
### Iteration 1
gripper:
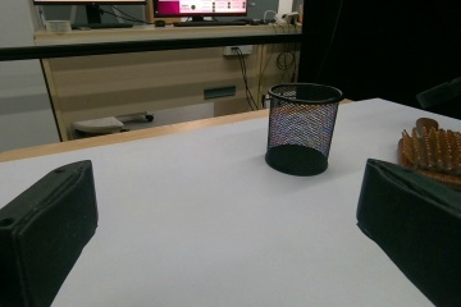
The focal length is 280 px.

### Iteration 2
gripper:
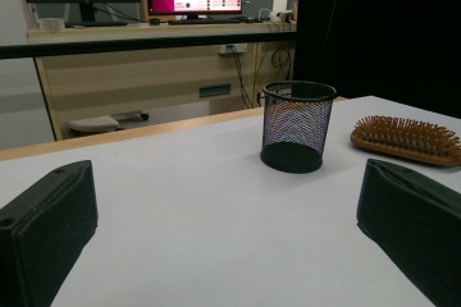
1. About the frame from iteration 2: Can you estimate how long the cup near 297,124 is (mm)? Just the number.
126
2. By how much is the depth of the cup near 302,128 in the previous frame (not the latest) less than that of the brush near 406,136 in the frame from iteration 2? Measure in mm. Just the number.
58
